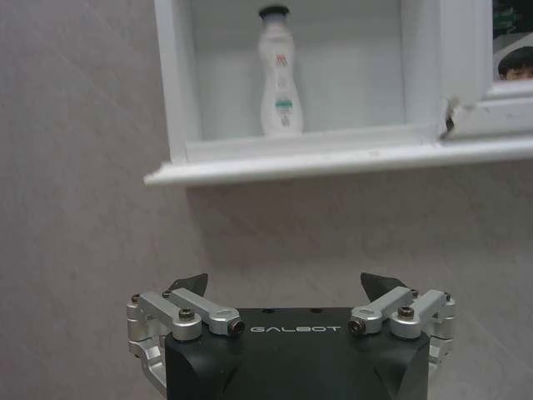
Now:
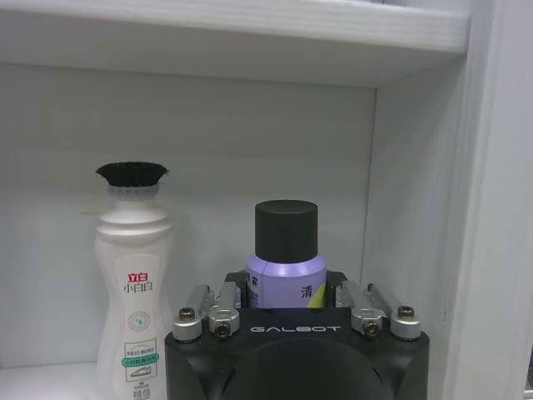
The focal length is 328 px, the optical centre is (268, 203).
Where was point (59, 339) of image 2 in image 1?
[232, 132]
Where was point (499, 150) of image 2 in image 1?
out of view
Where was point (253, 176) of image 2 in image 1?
[332, 24]
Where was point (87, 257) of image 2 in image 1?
[245, 82]
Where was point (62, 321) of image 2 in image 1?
[233, 121]
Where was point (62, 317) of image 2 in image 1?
[233, 118]
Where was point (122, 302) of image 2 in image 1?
[274, 72]
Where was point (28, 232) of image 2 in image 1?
[215, 70]
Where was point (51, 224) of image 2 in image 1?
[225, 65]
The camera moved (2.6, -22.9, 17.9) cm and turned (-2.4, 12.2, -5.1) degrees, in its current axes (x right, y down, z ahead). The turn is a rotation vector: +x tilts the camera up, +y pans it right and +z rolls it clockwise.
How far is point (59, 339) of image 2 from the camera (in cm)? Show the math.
In image 1: (232, 132)
Lens distortion: small
With the camera's turn undone = (232, 132) rotated by (2.4, -12.2, 5.1) degrees = (165, 107)
Shift in y = 107 - 339 = -232 px
Pixels from centre = 107 - 203 = -96 px
Depth = (focal length · move down - pixels from centre · move ahead) / shift = (328 · (-22.9) - (-96) · 17.9) / (-232) = (-7511.2 - (-1718.4)) / (-232) = -5792.8 / (-232) = 25.0 cm
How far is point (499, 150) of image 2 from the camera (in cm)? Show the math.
In image 1: out of view, so can't triangulate
Depth ≈ 14.4 cm
